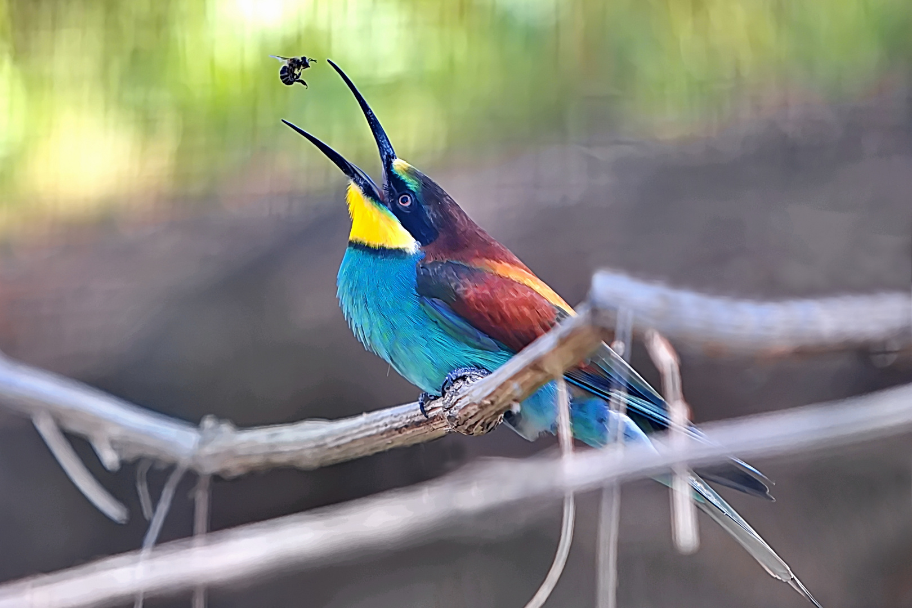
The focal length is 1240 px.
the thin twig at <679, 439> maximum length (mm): 73
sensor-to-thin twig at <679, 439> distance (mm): 392
